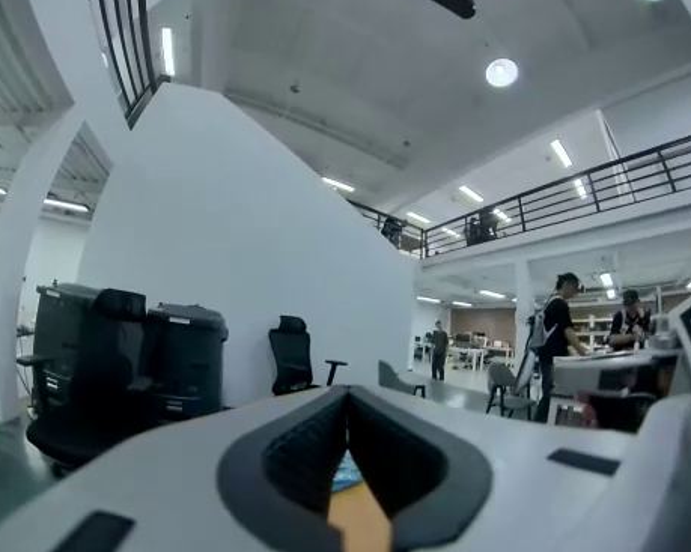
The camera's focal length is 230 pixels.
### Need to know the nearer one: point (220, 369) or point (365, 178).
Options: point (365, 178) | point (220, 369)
point (220, 369)

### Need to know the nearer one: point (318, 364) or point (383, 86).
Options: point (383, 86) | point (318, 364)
point (318, 364)

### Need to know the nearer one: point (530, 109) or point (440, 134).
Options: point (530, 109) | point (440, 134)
point (530, 109)

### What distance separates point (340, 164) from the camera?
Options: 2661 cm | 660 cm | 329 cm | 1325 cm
660 cm

